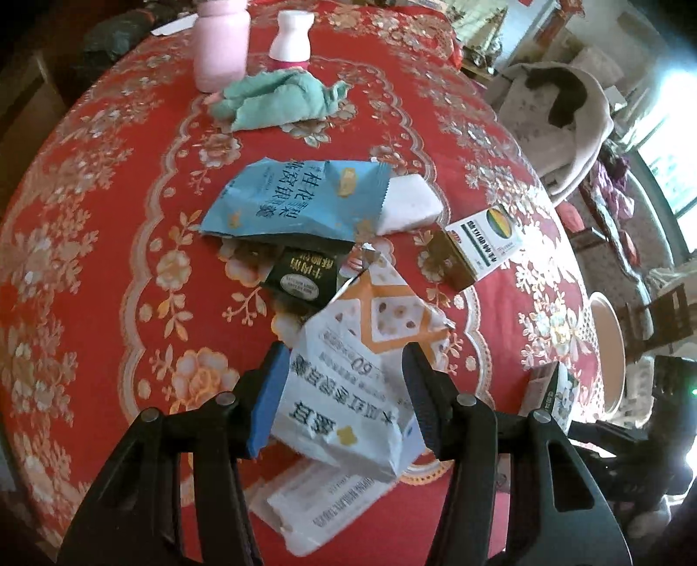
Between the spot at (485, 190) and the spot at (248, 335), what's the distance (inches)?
Looks like 11.8 inches.

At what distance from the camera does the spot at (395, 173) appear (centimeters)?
Approximately 24.6 centimeters.

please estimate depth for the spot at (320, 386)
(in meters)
About 0.128 meters from the camera.

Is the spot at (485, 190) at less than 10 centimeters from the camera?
no

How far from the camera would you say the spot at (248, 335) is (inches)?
About 6.3 inches from the camera.

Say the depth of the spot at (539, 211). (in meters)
I'd estimate 0.308 meters.

